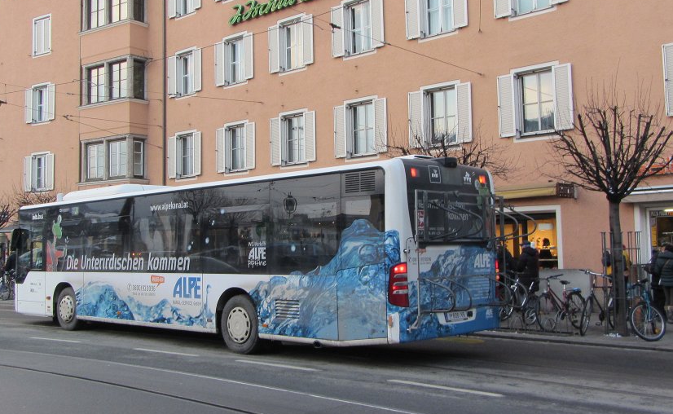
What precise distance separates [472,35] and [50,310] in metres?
12.9

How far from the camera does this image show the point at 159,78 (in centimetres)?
2972

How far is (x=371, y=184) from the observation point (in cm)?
982

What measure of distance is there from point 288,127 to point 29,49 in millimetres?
16328

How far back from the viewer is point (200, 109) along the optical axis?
28.1m

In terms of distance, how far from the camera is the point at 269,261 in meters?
11.2

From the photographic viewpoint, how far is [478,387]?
8550 millimetres

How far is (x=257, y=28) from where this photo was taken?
26036 millimetres

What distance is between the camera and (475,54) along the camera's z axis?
785 inches

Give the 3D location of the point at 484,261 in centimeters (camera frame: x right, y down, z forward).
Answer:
(223, 81, 1089)

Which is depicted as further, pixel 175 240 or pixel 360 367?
pixel 175 240

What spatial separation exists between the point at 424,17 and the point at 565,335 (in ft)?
37.0

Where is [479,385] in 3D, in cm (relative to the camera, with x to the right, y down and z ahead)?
(170, 213, 865)

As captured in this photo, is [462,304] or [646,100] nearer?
[462,304]

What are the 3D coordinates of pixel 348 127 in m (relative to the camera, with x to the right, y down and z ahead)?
(0.38, -2.54, 23.14)

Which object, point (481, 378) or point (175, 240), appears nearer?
point (481, 378)

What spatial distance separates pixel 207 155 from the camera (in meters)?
27.7

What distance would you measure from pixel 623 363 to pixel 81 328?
1150cm

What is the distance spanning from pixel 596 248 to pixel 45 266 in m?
12.9

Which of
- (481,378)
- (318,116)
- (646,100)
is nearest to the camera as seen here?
(481,378)

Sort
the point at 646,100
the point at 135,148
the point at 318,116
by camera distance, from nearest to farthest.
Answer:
the point at 646,100 → the point at 318,116 → the point at 135,148

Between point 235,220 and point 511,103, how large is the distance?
1005 centimetres

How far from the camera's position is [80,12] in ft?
105
